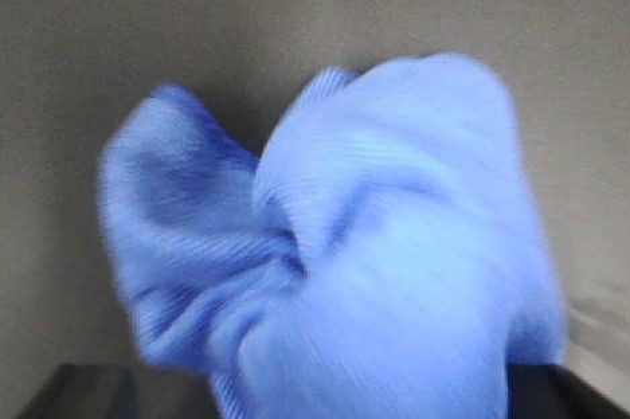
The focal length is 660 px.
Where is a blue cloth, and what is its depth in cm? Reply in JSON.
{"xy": [355, 278], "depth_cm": 10.6}
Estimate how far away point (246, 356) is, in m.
0.115
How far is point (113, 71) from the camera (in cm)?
17.1
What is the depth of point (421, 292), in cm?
10.5
